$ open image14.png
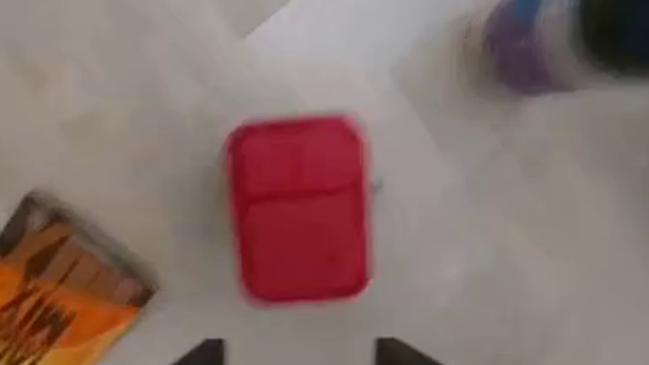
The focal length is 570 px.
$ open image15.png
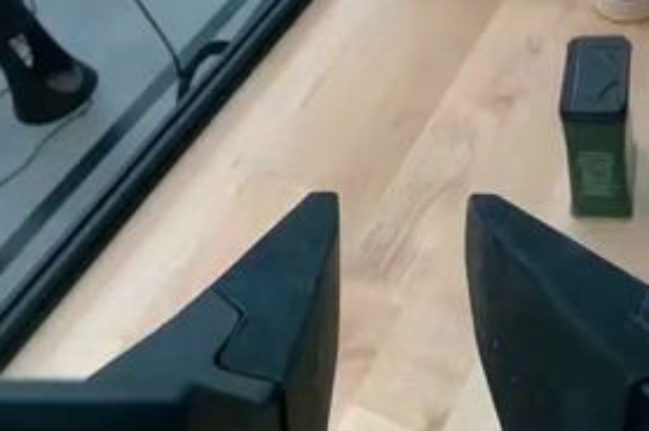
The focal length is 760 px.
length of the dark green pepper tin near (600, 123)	0.095 meters
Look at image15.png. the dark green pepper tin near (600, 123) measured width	0.028 meters
